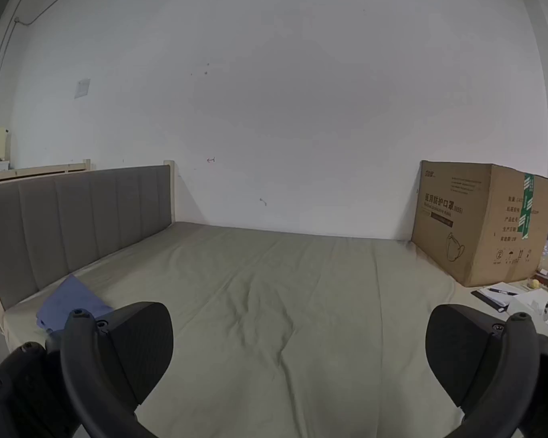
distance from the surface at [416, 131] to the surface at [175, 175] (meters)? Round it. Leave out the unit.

1.50

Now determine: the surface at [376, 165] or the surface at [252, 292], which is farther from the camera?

surface at [376, 165]

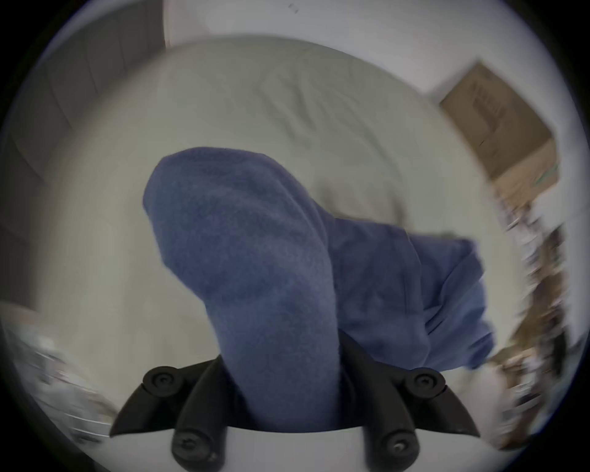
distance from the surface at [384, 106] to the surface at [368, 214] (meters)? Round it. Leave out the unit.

0.34

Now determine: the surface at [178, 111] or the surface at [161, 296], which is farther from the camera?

surface at [178, 111]

